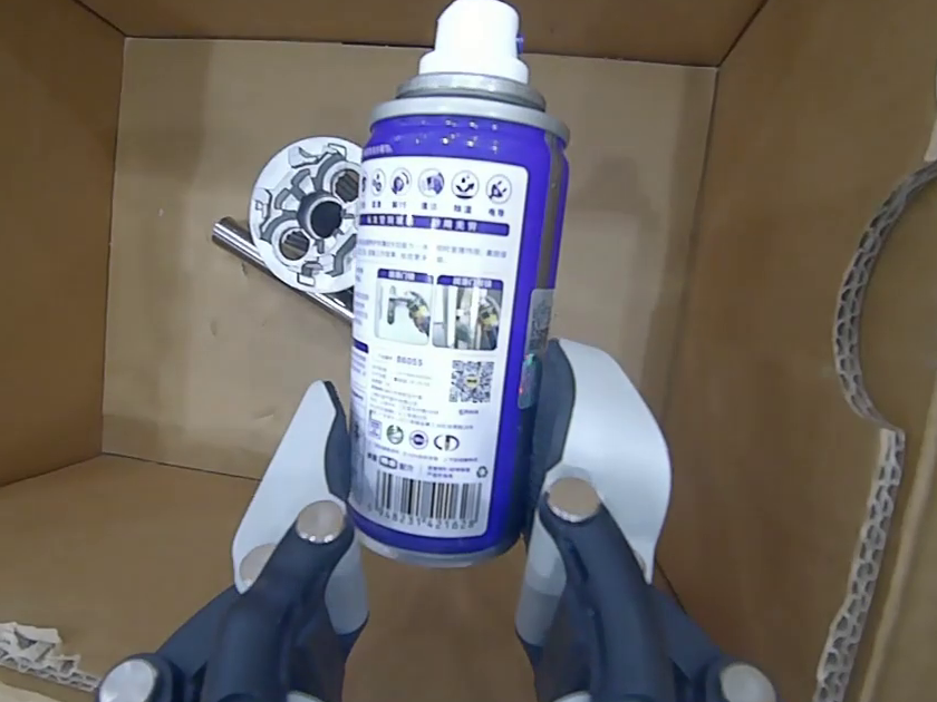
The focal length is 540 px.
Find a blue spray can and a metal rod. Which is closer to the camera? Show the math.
Blue spray can: pixel (448, 330), depth ≈ 9.8 cm
Metal rod: pixel (234, 236), depth ≈ 25.1 cm
Compare the depths: 9.8 < 25.1
Closer to the camera: blue spray can
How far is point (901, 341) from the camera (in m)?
0.105
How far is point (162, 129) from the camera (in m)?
0.263
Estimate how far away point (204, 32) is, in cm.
24.5
